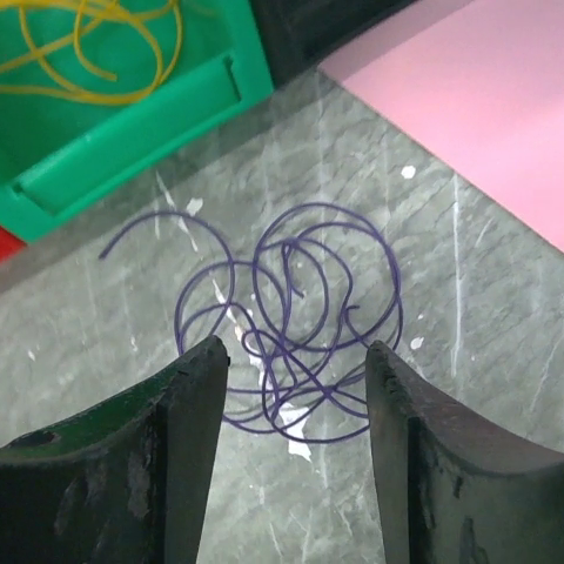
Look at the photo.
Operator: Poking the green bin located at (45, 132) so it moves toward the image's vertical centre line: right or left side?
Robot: left
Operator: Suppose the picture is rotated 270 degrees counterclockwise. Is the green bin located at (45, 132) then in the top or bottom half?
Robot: top
